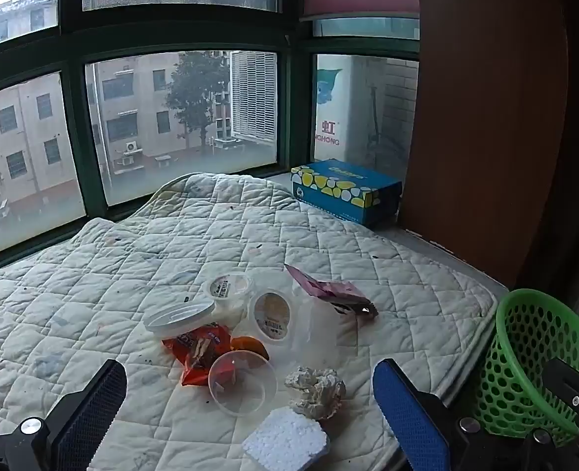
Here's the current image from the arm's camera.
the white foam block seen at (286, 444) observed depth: 21.6 centimetres
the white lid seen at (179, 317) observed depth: 33.0 centimetres
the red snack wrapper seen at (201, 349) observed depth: 30.3 centimetres
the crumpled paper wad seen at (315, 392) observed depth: 24.6 centimetres
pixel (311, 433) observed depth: 22.4 centimetres
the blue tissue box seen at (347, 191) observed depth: 62.8 centimetres
